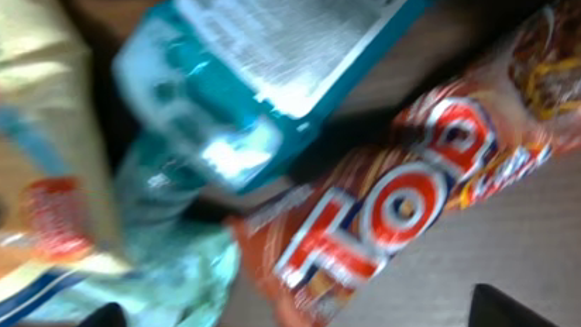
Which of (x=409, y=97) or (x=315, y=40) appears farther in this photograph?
(x=409, y=97)

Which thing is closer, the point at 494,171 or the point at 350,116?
the point at 494,171

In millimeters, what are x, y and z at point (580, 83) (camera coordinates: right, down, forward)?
(83, -23, 131)

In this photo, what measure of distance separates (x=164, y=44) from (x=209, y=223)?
8.2cm

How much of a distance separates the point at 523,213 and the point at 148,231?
14.3 cm

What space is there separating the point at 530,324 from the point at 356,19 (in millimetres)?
92

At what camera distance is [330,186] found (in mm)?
152

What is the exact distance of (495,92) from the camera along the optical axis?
5.44 inches

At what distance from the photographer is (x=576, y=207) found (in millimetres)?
161

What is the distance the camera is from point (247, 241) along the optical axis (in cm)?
15.5

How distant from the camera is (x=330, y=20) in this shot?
5.25 inches

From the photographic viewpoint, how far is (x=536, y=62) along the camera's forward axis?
13.5 centimetres

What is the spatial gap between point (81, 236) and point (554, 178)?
16.4 centimetres

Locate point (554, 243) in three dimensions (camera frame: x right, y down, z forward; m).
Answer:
(0.096, 0.029, 0.166)

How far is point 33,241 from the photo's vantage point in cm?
14.9

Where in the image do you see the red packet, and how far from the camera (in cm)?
[430,185], 14.7 cm

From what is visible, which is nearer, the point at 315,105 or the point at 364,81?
the point at 315,105

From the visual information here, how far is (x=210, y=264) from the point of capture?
0.194 m
